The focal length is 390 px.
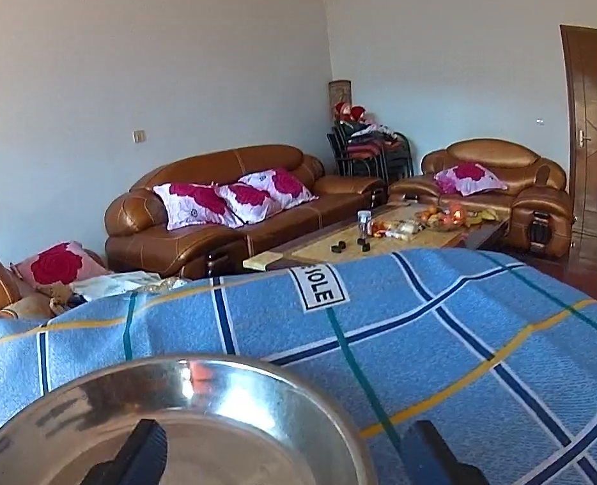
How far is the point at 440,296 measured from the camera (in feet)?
0.950

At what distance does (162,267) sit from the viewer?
198.7 centimetres

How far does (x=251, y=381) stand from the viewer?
231mm

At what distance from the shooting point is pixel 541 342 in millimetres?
206

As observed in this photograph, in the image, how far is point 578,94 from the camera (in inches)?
114.59

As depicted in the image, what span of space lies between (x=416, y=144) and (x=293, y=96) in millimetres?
1362

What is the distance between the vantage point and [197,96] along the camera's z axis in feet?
9.965

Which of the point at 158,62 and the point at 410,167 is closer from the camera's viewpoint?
the point at 158,62

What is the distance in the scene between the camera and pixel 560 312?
22.4 cm

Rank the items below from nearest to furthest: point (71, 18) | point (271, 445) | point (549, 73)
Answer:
point (271, 445)
point (71, 18)
point (549, 73)

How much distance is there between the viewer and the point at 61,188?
2248 millimetres

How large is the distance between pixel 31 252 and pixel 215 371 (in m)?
2.480

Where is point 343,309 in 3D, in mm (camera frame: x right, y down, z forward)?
(35, 51, 296)

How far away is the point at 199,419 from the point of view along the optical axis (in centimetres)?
23.1

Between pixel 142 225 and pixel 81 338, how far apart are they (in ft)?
7.283

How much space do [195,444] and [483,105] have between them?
4.087 metres

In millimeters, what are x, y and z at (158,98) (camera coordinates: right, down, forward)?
(-1042, -1156, 2765)

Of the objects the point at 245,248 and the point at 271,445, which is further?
the point at 245,248

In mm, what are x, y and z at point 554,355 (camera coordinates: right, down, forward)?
(155, 59, 193)

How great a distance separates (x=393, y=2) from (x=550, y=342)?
4.553 meters

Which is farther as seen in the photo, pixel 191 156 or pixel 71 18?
pixel 191 156

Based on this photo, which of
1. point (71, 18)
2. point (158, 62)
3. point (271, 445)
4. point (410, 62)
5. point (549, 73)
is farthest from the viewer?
point (410, 62)

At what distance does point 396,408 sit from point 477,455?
6.1 centimetres
